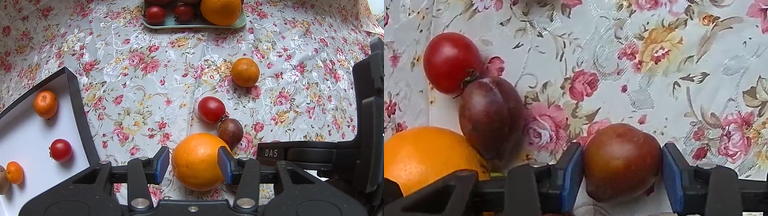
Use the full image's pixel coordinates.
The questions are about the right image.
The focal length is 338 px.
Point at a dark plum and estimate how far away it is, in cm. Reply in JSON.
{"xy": [621, 161], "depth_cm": 12.2}
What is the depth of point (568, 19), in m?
0.179
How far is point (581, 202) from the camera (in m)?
0.171
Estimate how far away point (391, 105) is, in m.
0.184
